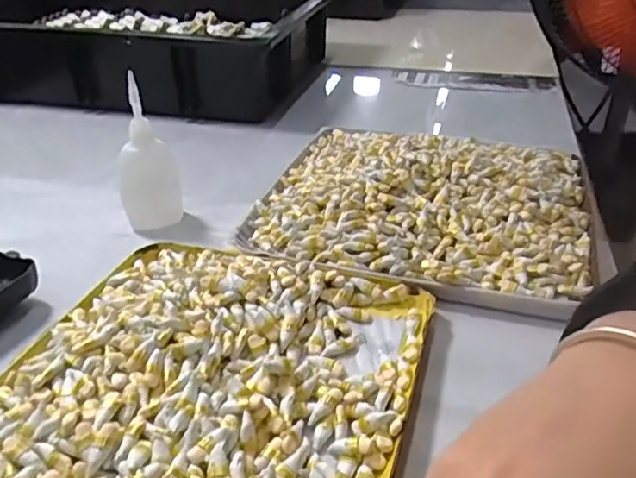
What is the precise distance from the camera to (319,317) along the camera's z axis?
343 mm

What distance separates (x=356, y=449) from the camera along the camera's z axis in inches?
10.22

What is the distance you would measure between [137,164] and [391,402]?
254 millimetres

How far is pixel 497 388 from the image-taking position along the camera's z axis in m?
0.304

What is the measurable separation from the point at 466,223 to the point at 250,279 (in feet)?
0.540

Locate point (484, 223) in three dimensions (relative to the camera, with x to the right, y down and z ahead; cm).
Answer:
(11.6, -1.0, 41.0)

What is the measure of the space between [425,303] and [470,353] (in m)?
0.039

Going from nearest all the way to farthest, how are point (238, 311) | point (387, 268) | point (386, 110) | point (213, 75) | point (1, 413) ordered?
point (1, 413) → point (238, 311) → point (387, 268) → point (213, 75) → point (386, 110)

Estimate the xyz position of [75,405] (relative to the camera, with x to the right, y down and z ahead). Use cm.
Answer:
(-10.7, 7.3, 26.1)

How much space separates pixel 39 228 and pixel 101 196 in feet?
0.203

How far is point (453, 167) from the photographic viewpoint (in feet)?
1.485

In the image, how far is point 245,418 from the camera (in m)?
0.263

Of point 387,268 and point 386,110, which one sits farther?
point 386,110

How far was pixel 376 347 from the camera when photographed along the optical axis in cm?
32.4

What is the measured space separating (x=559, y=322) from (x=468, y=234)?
0.302 ft

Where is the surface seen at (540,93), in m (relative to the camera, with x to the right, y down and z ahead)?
(0.260, -0.170, 0.688)

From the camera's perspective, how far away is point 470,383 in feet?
1.003

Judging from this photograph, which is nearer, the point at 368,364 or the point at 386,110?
the point at 368,364

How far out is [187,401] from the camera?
0.269 m

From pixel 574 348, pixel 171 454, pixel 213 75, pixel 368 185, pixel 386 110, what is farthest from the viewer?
pixel 386 110

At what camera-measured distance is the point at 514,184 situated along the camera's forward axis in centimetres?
43.3

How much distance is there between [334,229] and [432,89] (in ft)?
1.249

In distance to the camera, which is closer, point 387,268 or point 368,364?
point 368,364
